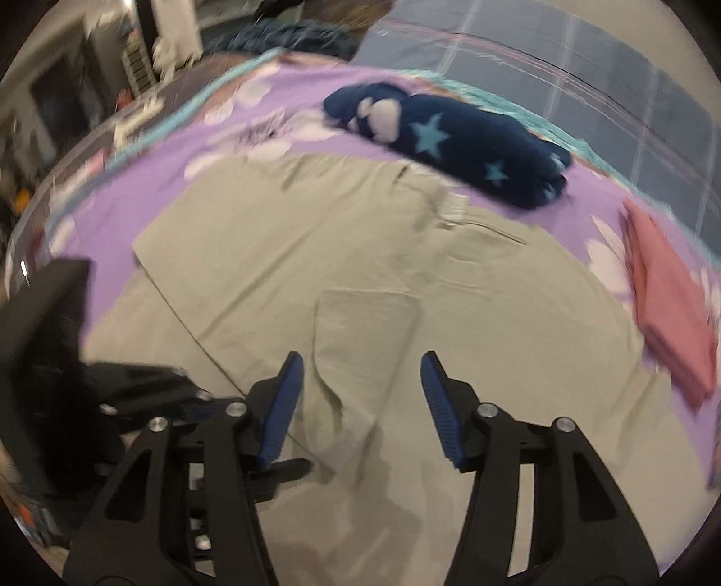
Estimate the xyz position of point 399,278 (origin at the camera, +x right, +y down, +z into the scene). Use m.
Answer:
(0.028, -0.005, 0.204)

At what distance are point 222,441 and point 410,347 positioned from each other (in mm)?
137

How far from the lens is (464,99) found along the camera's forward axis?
0.52 metres

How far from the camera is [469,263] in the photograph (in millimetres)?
208

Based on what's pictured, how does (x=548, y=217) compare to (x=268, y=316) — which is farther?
(x=548, y=217)

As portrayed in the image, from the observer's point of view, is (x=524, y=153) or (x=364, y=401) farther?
(x=524, y=153)

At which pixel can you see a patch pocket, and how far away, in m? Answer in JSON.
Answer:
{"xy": [365, 325], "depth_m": 0.187}

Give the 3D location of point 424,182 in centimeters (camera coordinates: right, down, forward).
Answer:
(6.2, -10.1, 25.4)

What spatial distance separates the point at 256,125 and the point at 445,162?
1.103 feet

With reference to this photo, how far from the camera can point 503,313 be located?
18.5cm

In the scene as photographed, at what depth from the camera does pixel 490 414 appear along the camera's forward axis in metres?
0.07

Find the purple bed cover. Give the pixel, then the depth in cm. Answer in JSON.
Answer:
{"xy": [135, 194], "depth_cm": 32.3}

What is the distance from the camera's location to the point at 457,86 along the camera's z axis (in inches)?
21.49

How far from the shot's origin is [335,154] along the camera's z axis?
30.7 cm

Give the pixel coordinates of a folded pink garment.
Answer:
(667,307)

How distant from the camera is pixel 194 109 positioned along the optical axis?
17.33 inches

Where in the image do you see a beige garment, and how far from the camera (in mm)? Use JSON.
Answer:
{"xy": [343, 253], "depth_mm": 218}

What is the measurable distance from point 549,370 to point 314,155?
1.053ft

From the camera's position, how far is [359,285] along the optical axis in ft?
0.66

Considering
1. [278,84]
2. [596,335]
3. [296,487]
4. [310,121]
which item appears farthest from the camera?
[278,84]

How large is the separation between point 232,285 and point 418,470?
19.0 cm
